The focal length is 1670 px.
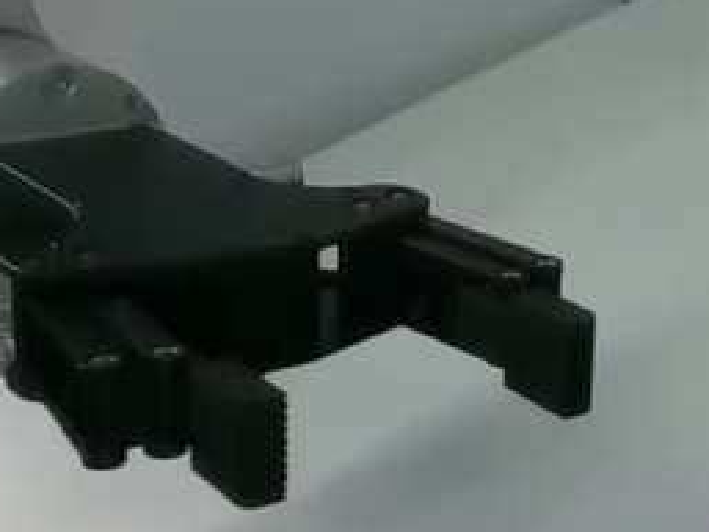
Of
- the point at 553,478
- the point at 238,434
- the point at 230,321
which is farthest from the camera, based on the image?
the point at 553,478

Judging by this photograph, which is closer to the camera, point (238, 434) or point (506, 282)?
point (238, 434)

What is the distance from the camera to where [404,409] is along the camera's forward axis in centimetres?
58.5

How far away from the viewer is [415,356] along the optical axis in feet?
2.022

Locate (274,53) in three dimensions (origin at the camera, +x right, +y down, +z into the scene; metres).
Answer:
(-0.041, -0.109, 0.857)

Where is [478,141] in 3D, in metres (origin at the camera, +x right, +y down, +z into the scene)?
(0.058, -0.058, 0.783)

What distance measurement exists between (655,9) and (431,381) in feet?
1.071

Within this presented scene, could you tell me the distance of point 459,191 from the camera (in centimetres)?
73.8

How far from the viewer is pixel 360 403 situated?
60.1cm

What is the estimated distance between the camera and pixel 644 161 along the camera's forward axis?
2.245 feet

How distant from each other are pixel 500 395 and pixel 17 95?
0.207 metres

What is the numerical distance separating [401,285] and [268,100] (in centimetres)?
47.5

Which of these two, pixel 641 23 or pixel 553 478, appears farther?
pixel 641 23

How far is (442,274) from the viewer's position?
39.3 cm

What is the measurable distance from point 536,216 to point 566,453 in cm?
18.3

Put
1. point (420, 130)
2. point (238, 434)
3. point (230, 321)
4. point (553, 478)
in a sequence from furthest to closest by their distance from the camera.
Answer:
point (420, 130) > point (553, 478) > point (230, 321) > point (238, 434)

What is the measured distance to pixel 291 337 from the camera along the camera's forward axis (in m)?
0.381

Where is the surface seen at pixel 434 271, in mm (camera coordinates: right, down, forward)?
(19, 1, 395)

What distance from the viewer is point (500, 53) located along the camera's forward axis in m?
0.883

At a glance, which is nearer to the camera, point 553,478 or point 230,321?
point 230,321

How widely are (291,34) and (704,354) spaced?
0.384m

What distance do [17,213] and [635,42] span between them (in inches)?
18.53

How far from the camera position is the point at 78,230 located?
37.2cm
